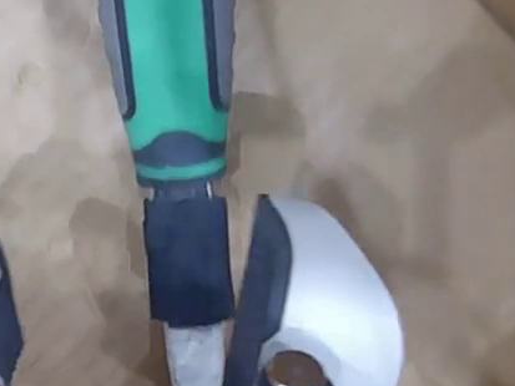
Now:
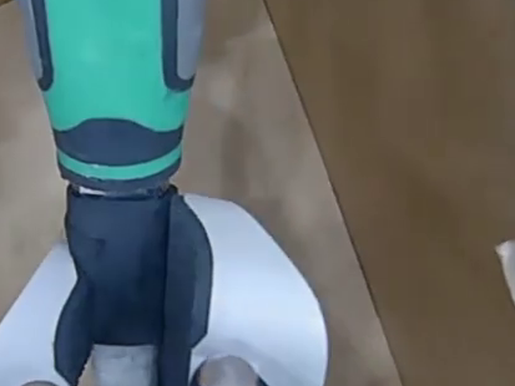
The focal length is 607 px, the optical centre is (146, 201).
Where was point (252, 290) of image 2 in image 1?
moved
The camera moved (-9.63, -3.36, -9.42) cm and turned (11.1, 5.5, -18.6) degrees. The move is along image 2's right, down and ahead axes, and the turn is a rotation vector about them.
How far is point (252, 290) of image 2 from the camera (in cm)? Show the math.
In image 1: it moved, so can't triangulate
Depth ≈ 9.4 cm
